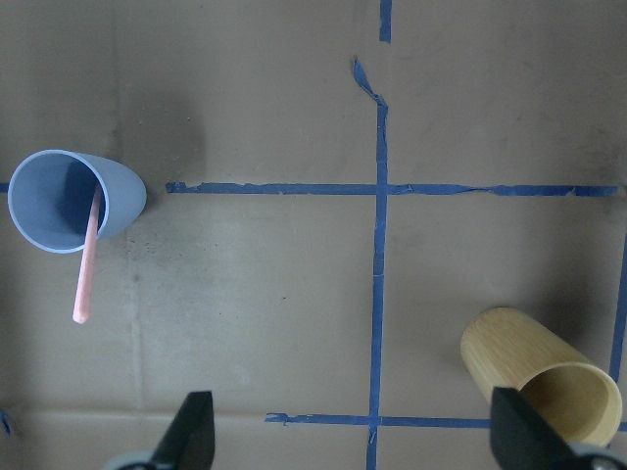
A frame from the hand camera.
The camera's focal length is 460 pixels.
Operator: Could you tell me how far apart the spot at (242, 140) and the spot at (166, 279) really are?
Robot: Around 16.0 centimetres
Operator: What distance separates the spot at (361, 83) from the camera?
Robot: Around 42.2 centimetres
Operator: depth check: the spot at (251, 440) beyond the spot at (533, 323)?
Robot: Yes
